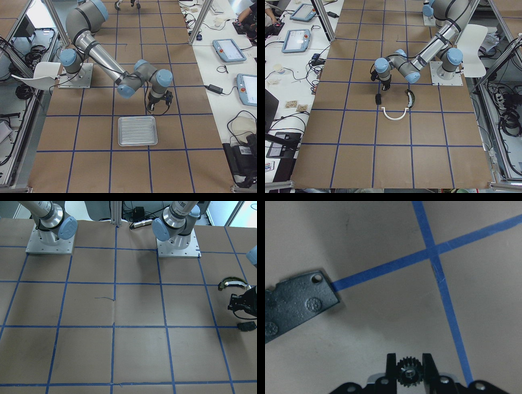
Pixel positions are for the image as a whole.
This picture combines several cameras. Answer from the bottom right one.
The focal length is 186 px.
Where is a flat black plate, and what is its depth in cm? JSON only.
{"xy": [297, 304], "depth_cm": 16.4}
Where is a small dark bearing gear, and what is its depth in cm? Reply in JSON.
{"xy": [409, 378], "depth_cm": 15.6}
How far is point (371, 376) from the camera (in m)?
0.191
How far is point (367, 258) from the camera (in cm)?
17.7
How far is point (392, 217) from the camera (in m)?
0.174
